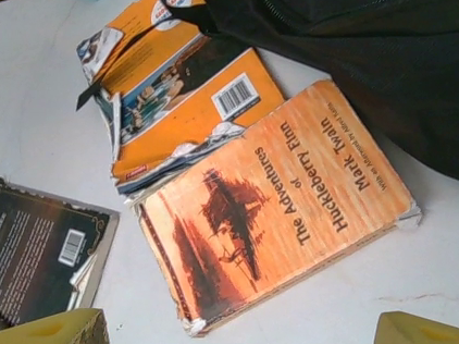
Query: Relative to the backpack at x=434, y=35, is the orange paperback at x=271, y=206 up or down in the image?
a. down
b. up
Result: a
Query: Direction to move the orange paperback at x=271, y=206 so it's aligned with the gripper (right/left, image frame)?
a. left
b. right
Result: a
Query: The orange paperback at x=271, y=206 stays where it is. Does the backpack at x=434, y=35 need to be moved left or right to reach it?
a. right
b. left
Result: b
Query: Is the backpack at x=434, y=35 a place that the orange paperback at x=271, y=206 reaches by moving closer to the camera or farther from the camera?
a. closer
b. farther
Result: a
